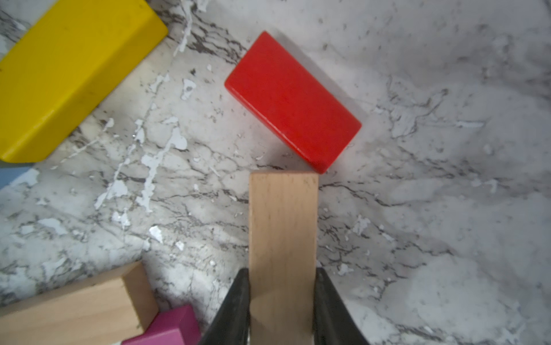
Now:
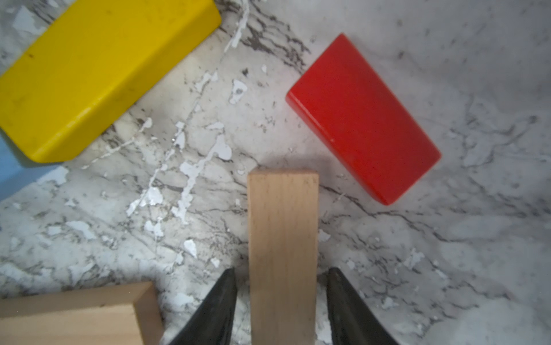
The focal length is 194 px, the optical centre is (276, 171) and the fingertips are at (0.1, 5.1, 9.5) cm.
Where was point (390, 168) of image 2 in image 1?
[318, 140]
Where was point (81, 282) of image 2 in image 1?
[54, 277]
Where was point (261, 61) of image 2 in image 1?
[206, 61]
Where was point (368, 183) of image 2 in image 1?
[303, 155]
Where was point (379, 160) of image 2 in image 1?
[308, 134]
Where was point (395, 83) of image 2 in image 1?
[323, 70]
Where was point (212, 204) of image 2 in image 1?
[173, 191]
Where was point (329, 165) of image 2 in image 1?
[274, 146]
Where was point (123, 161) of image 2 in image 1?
[89, 159]
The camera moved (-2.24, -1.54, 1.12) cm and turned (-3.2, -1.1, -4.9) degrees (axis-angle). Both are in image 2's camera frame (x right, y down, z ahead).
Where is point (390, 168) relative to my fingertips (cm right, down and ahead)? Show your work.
Same point in image 1: (318, 140)
Lens distortion: small
Without the rotation = (318, 140) rotated by (3.2, 1.1, 4.9) degrees = (325, 133)
Disparity in x = 325 − 390 = -65 px
Pixels from centre = 325 − 276 = 49 px
Depth = (focal length × move right − pixels from centre × move ahead) / disparity = (194 × (-2.24) − 49 × 1.12) / (-65) = (-434.56 − 54.88) / (-65) = -489.44 / (-65) = 7.5 cm
Right of the camera = (x − centre x) × depth / focal length = (390 − 276) × 7.5 / 194 = 4.4 cm
Down from the camera = (y − centre y) × depth / focal length = (168 − 171) × 7.5 / 194 = -0.1 cm
From the fingertips = (right, down, depth) − fingertips = (4.4, -0.1, 7.5) − (0.1, 5.1, 9.5) = (4.3, -5.2, -2.0) cm
Between the fingers? no
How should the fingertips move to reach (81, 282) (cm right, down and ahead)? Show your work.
Same point in image 1: (54, 277)
Lens distortion: small
Without the rotation = (54, 277) rotated by (3.2, 1.1, 4.9) degrees = (60, 243)
Disparity in y = 243 − 282 = -39 px
Pixels from centre = 243 − 171 = 72 px
Depth = (focal length × move down − pixels from centre × move ahead) / disparity = (194 × (-1.54) − 72 × 1.12) / (-39) = (-298.76 − 80.64) / (-39) = -379.4 / (-39) = 9.7 cm
Right of the camera ≈ -9.9 cm
Down from the camera ≈ 5.3 cm
From the fingertips = (right, down, depth) − fingertips = (-9.9, 5.3, 9.7) − (0.1, 5.1, 9.5) = (-10.0, 0.2, 0.2) cm
Between the fingers? no
